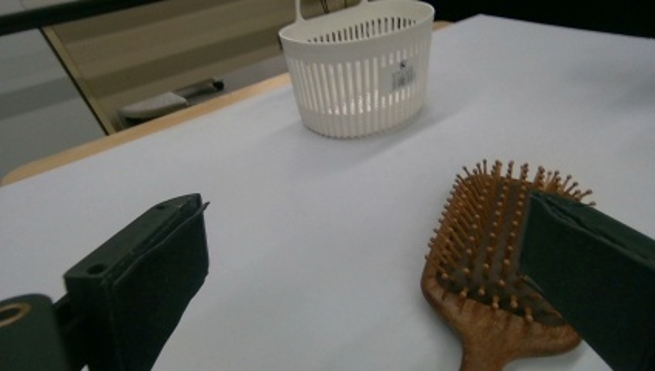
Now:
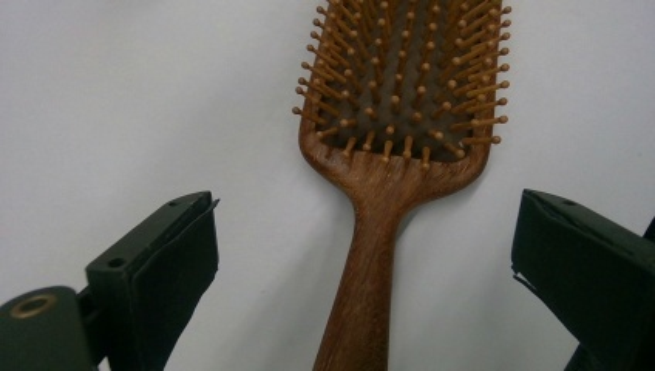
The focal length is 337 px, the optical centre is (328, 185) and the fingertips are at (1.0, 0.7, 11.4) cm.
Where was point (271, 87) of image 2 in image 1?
[399, 243]
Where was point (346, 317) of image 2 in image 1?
out of view
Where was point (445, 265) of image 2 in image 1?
out of view
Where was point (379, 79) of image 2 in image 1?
[493, 248]
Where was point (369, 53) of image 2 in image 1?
[485, 231]
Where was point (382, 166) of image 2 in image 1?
[489, 314]
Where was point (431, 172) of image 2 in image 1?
[532, 329]
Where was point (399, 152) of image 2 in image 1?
[504, 306]
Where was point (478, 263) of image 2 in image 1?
out of view
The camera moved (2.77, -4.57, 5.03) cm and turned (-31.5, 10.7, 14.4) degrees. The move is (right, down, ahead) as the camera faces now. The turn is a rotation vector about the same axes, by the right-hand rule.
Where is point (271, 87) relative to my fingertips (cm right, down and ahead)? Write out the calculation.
Match in image 1: (399, 243)
Lens distortion: small
Corrected for the turn = (399, 243) rotated by (31.5, -10.7, -14.4) degrees = (325, 40)
Shift in x = 325 - 271 = 54 px
Pixels from centre = 325 - 328 = -3 px
Depth = (focal length * move right - pixels from centre * move ahead) / shift = (337 * 2.77 - (-3) * 5.03) / 54 = (933.49 - (-15.09)) / 54 = 948.58 / 54 = 17.6 cm
Right of the camera = (x - centre x) * depth / focal length = (271 - 328) * 17.6 / 337 = -3.0 cm
Down from the camera = (y - centre y) * depth / focal length = (87 - 185) * 17.6 / 337 = -5.1 cm
From the fingertips = (right, down, depth) - fingertips = (-3.0, -5.1, 17.6) - (1.0, 0.7, 11.4) = (-4.0, -5.8, 6.2) cm
Between the fingers? no
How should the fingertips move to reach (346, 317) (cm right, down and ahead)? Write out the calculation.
Match in image 1: out of view, so can't triangulate
Depth by eye ≈ 12.3 cm
Right of the camera = (x - centre x) * depth / focal length = (346 - 328) * 12.3 / 337 = 0.7 cm
Down from the camera = (y - centre y) * depth / focal length = (317 - 185) * 12.3 / 337 = 4.8 cm
From the fingertips = (right, down, depth) - fingertips = (0.7, 4.8, 12.3) - (1.0, 0.7, 11.4) = (-0.3, 4.1, 0.9) cm
Between the fingers? no
